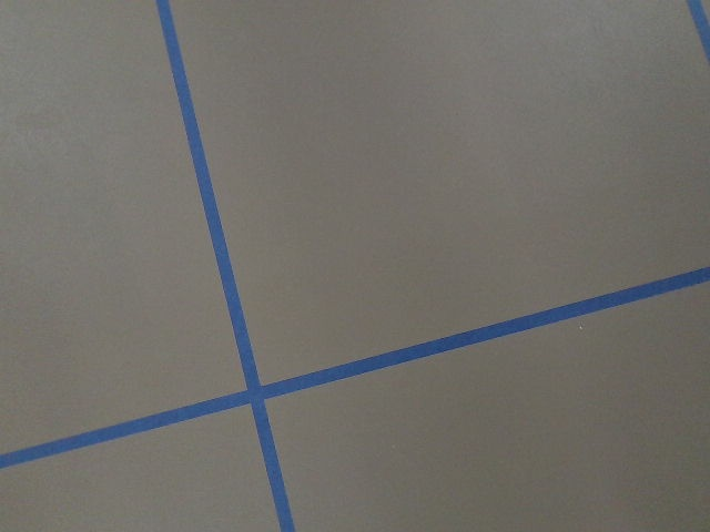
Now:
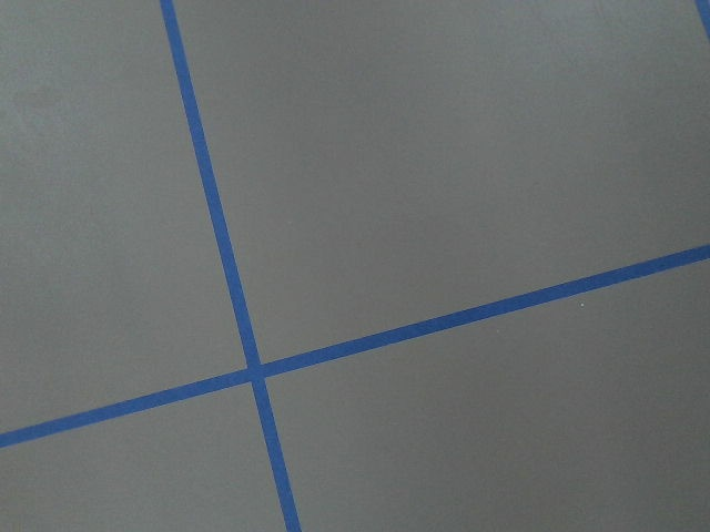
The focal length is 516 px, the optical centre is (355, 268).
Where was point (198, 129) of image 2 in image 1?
[198, 150]
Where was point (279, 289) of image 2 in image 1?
[278, 311]
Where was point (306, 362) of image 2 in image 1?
[306, 384]
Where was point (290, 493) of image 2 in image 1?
[289, 514]
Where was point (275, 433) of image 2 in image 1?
[275, 455]
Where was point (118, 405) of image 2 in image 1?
[119, 425]
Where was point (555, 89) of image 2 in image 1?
[554, 111]
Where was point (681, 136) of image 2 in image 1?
[681, 159]
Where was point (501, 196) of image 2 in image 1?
[500, 219]
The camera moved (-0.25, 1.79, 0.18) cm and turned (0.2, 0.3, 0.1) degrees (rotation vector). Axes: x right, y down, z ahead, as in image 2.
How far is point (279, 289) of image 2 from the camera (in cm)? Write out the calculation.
Match in image 1: (278, 311)
Lens distortion: small
Corrected for the turn = (278, 311) rotated by (-0.2, -0.3, -0.1) degrees = (275, 313)
Parallax in y = 313 - 289 = 24 px
Pixels from centre = 313 - 268 = 45 px
Depth = (focal length · move down - pixels from centre · move ahead) / parallax = (516 · 1.79 - 45 · 0.18) / 24 = (923.64 - 8.1) / 24 = 915.54 / 24 = 38.1 cm
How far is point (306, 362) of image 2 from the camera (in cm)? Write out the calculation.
Match in image 1: (306, 384)
Lens distortion: small
Corrected for the turn = (306, 384) rotated by (-0.2, -0.3, -0.1) degrees = (303, 386)
Parallax in y = 386 - 362 = 24 px
Pixels from centre = 386 - 268 = 118 px
Depth = (focal length · move down - pixels from centre · move ahead) / parallax = (516 · 1.79 - 118 · 0.18) / 24 = (923.64 - 21.24) / 24 = 902.4 / 24 = 37.6 cm
